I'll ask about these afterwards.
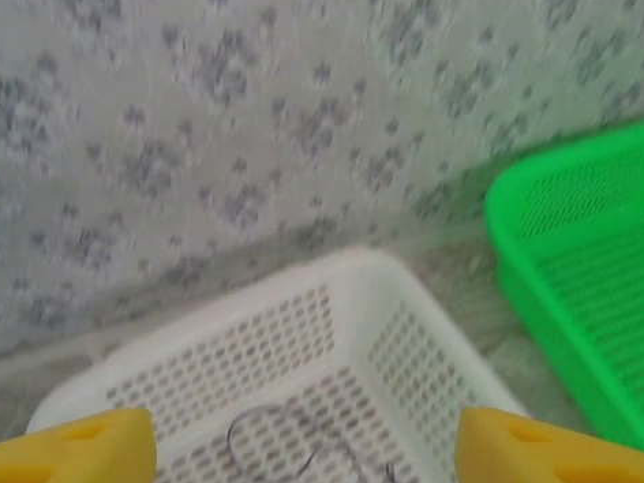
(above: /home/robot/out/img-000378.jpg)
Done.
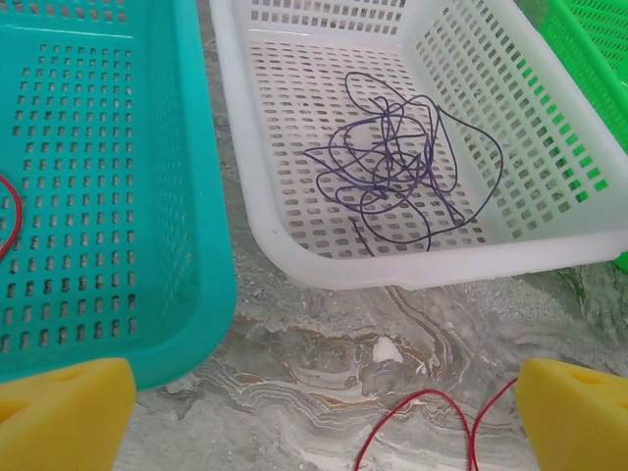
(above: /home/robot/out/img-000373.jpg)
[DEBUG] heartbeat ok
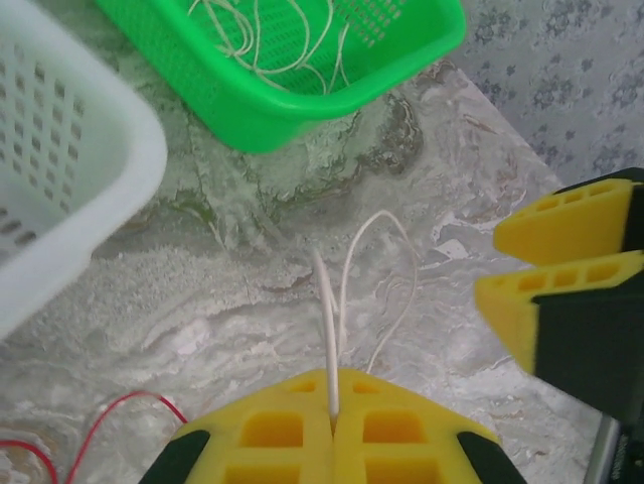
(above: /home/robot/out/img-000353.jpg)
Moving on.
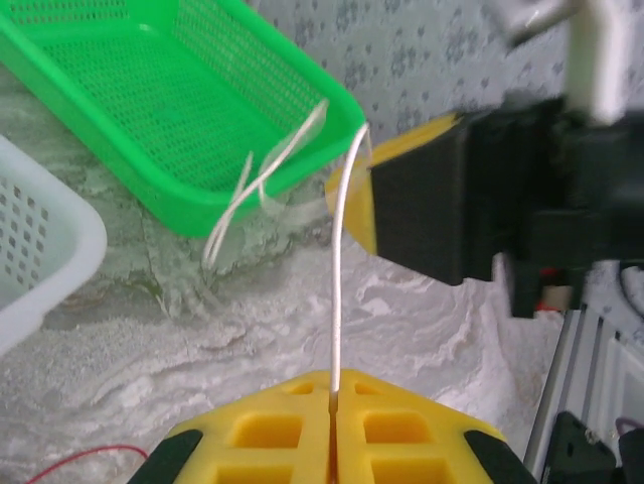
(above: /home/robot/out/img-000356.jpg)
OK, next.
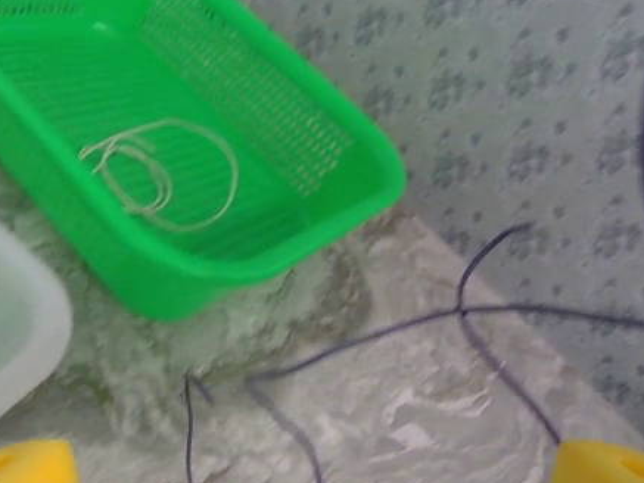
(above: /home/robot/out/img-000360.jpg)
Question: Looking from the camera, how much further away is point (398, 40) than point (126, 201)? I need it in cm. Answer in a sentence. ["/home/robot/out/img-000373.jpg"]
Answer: Behind point (126, 201), at a greater camera distance, sits point (398, 40), by 16.9 centimeters.

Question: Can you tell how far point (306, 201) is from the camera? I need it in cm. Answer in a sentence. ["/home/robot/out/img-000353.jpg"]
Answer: The distance from the camera to point (306, 201) comes out to 30.8 centimeters.

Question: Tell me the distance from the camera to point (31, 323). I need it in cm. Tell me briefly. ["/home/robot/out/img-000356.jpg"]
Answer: Measured from the camera, point (31, 323) is 18.3 centimeters away.

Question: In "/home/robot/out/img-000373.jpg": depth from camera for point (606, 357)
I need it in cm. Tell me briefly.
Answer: In camera coordinates, point (606, 357) has a depth of 30.7 centimeters.

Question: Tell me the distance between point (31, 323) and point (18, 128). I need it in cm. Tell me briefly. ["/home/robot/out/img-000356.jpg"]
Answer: Straight-line distance, point (31, 323) to point (18, 128): 27.0 centimeters.

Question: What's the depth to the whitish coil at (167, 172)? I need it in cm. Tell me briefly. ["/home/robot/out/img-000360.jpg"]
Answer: The whitish coil at (167, 172) sits 46.1 centimeters from the camera.

